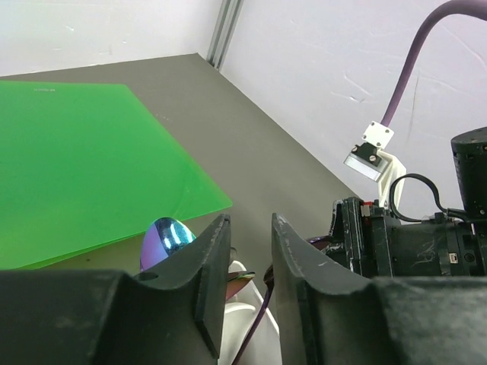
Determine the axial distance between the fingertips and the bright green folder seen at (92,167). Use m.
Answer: approx. 0.127m
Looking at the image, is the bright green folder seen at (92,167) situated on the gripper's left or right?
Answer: left
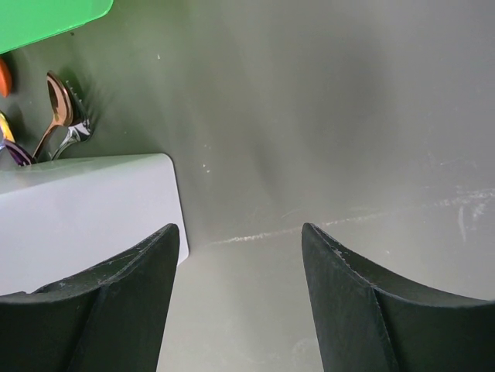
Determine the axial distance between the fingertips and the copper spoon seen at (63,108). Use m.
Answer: approx. 0.137m
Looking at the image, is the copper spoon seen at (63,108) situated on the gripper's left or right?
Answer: left
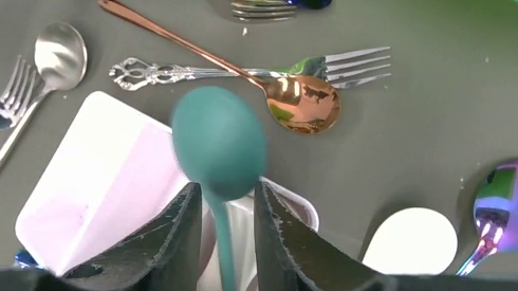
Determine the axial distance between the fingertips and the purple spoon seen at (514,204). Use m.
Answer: approx. 0.047m
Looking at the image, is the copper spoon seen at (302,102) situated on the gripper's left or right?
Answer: right
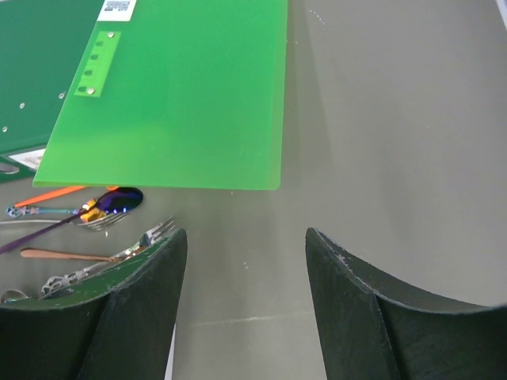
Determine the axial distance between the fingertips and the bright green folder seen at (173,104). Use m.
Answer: approx. 0.199m
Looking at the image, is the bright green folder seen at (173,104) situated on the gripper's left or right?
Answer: left
